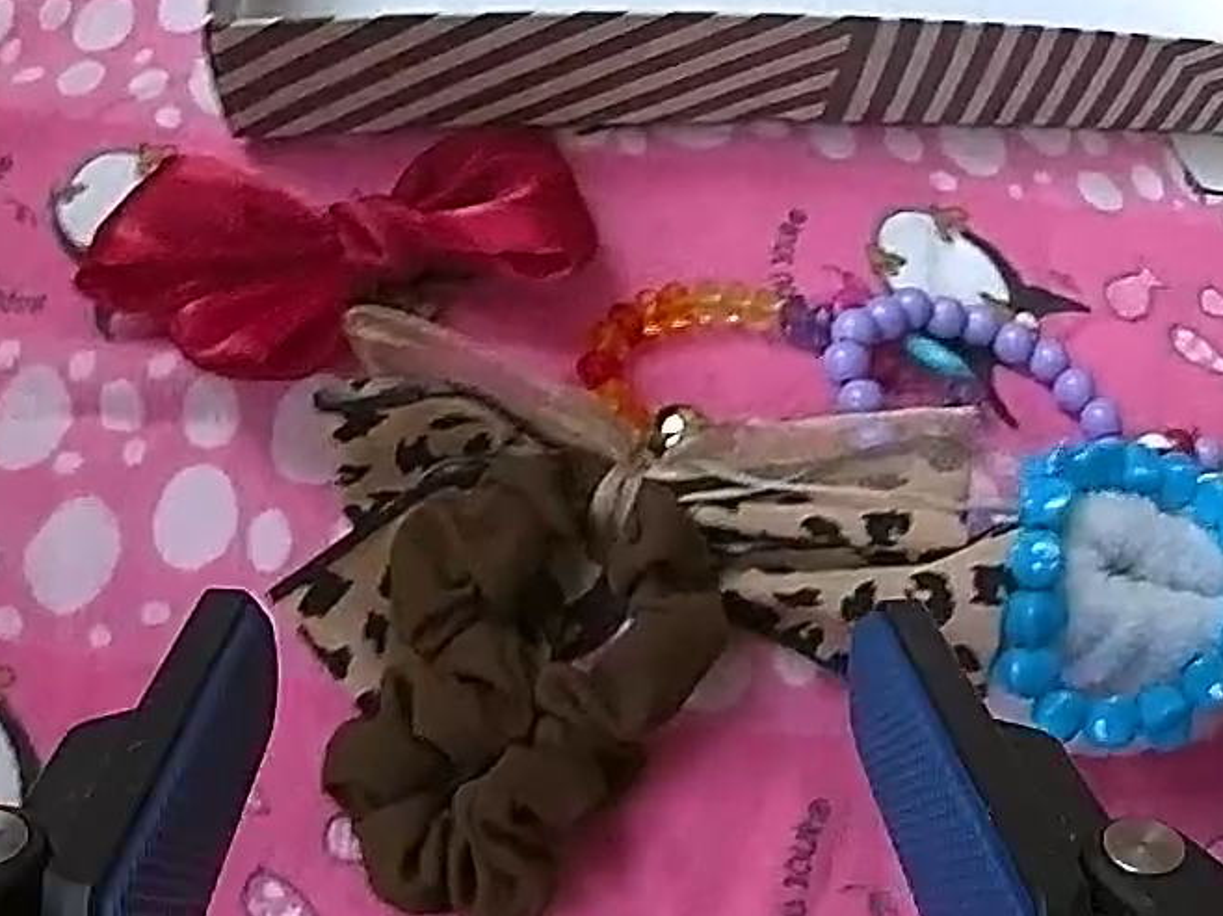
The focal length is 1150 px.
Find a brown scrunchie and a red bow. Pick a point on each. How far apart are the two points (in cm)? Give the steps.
Brown scrunchie: pixel (495, 738), depth ≈ 17.4 cm
Red bow: pixel (257, 277), depth ≈ 22.3 cm
Gap across the image ≈ 9.1 cm
Depth gap = 22.3 − 17.4 = 4.9 cm
Straight-line distance = √(gap across the image² + depth gap²) = √(9.1² + 4.9²) = 10.3 cm
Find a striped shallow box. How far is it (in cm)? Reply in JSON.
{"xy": [298, 75], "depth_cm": 24.9}
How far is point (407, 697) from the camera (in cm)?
17.9
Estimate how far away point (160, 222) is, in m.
0.230
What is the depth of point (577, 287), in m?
0.249
